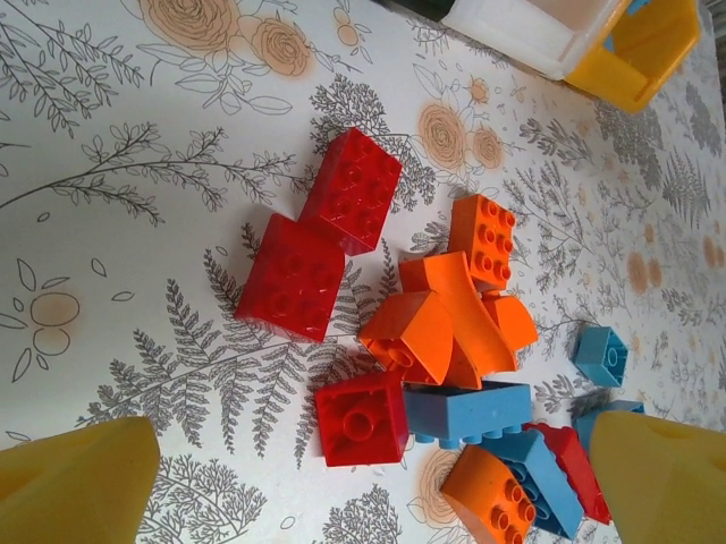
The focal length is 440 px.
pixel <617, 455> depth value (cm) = 9
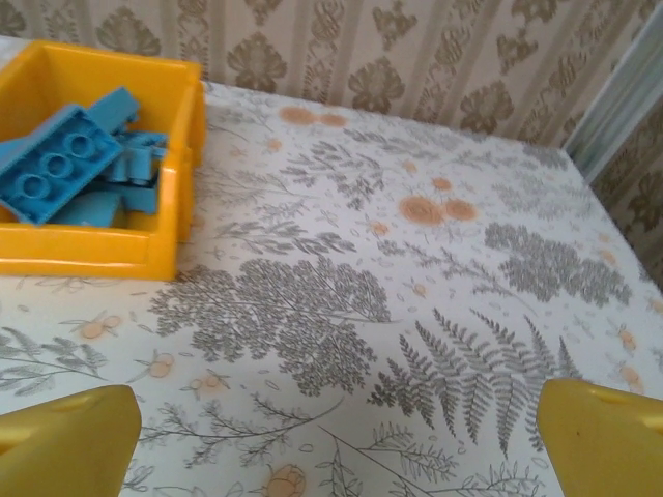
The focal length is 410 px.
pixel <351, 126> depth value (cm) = 45
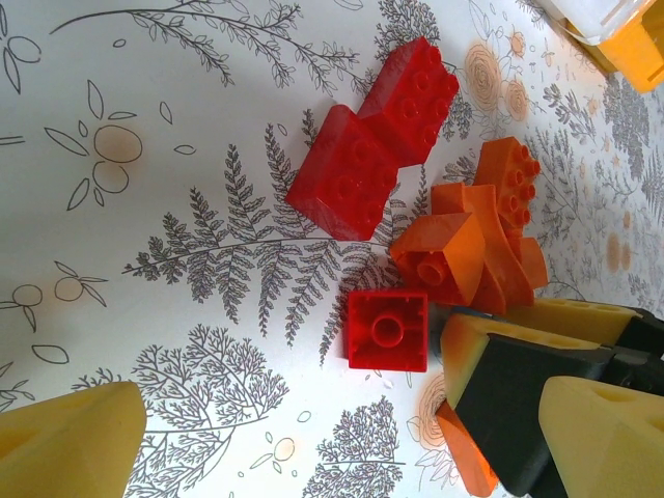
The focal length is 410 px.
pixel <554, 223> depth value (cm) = 31
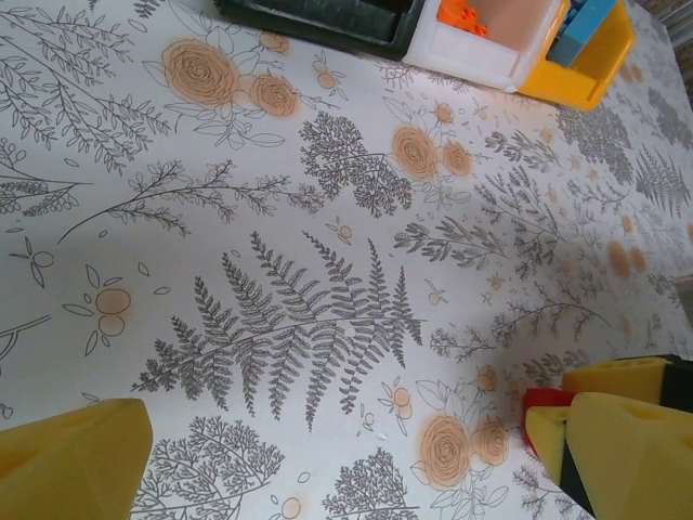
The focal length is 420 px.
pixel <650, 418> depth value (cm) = 8
